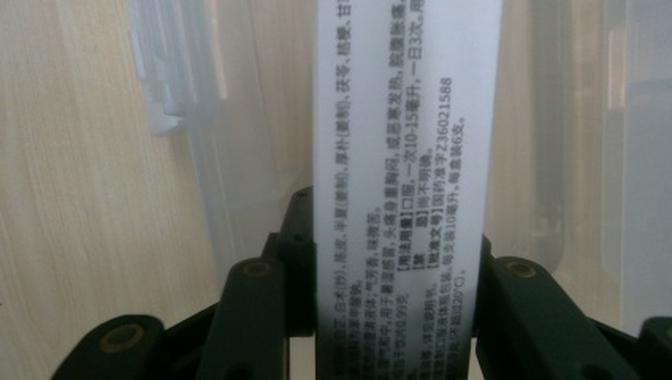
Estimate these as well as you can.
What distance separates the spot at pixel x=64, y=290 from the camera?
roughly 8.6 inches
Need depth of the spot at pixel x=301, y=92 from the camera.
roughly 7.9 inches
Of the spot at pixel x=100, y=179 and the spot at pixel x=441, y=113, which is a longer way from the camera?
the spot at pixel x=100, y=179
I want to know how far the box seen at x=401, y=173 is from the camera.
roughly 2.5 inches
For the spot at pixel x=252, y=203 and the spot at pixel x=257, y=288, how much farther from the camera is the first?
roughly 5.6 inches
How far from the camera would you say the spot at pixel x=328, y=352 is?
roughly 2.8 inches
